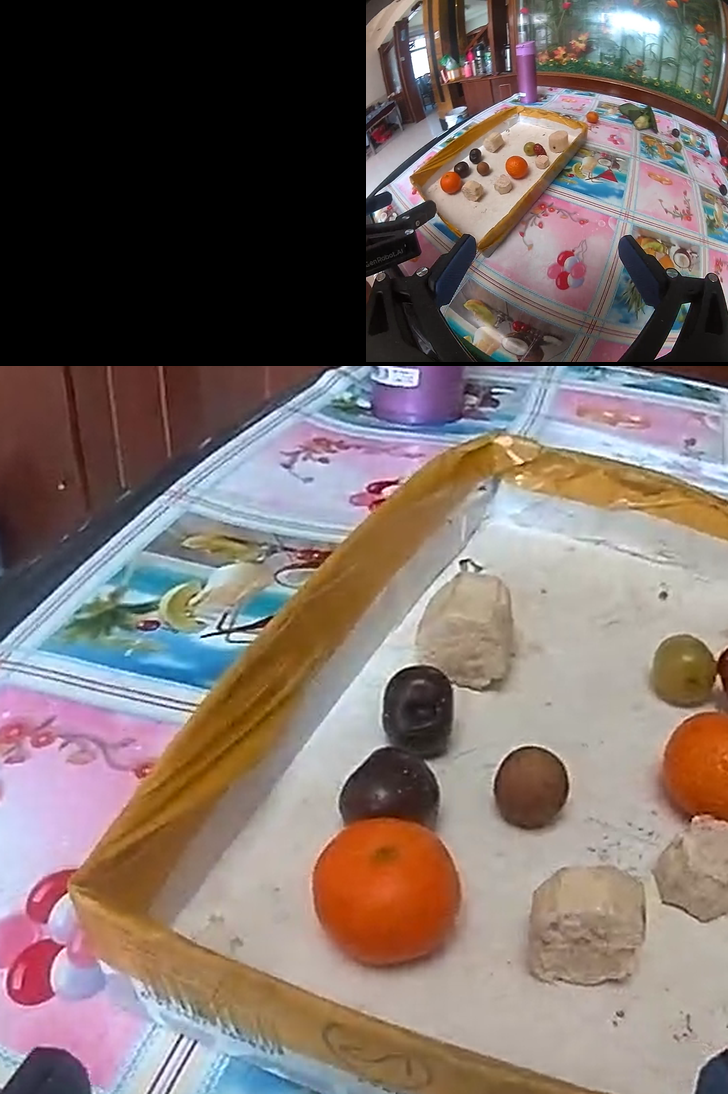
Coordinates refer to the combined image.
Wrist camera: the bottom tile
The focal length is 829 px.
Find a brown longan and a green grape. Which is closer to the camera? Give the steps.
Brown longan: pixel (531, 786), depth ~ 22.5 cm
Green grape: pixel (682, 669), depth ~ 27.2 cm
Comparison: 22.5 < 27.2
Answer: brown longan
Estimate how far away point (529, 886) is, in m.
0.222
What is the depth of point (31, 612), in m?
0.316
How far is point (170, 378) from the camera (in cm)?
132.9
